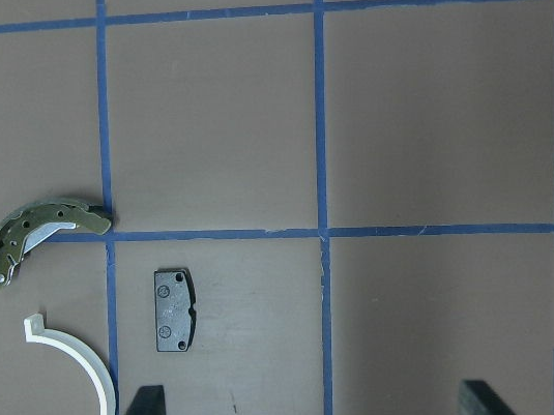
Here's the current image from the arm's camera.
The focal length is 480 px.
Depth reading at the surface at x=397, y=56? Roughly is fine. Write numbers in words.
Twenty inches.
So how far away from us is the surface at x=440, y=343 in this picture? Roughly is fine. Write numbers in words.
Twenty inches.
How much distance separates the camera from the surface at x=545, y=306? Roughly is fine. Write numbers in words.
Twenty inches.
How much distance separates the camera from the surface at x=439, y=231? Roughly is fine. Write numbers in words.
Twenty inches.
